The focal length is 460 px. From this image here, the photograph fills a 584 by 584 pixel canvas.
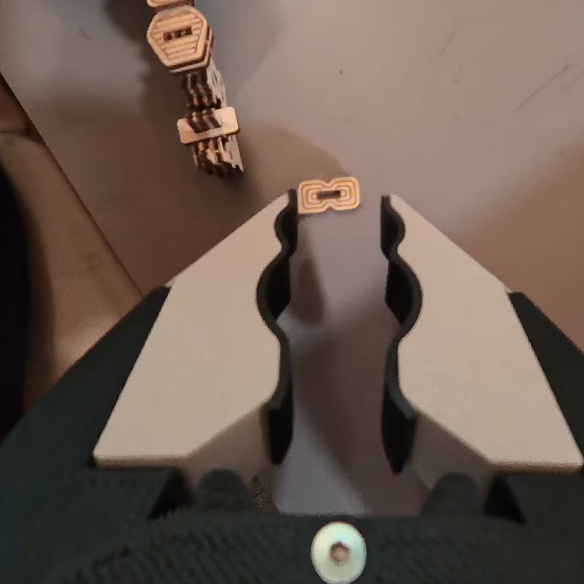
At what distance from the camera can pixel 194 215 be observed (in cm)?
18.0

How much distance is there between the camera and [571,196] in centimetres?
15.8

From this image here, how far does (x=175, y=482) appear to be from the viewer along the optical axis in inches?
2.66

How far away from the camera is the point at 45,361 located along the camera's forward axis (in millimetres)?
274

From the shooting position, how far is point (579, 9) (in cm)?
15.4

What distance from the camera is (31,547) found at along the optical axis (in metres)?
0.062

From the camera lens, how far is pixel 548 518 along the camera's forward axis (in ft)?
0.188

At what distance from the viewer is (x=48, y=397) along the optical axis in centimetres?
7.8

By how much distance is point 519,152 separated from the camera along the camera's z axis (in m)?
0.160
